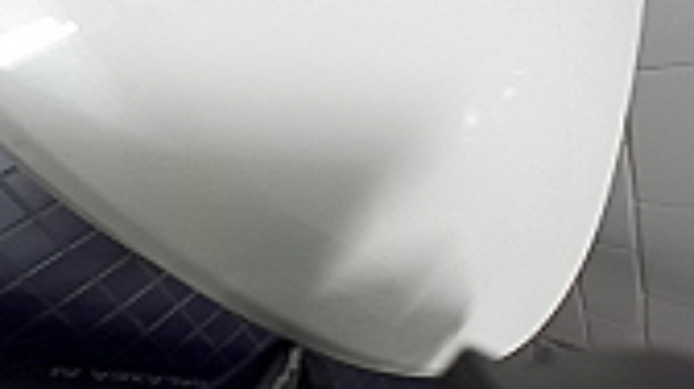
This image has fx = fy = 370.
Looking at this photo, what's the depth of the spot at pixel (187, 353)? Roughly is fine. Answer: 57 centimetres
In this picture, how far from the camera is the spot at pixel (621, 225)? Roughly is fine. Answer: 48 centimetres
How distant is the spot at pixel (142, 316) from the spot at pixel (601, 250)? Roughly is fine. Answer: 66 centimetres
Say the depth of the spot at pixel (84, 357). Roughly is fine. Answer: 48 centimetres
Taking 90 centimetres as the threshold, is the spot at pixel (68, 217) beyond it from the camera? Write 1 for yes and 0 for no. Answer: 0
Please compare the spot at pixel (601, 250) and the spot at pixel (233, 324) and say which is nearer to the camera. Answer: The spot at pixel (601, 250)
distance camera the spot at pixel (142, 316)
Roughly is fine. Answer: 52 centimetres
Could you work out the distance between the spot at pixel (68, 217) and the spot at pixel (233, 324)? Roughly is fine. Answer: 29 centimetres
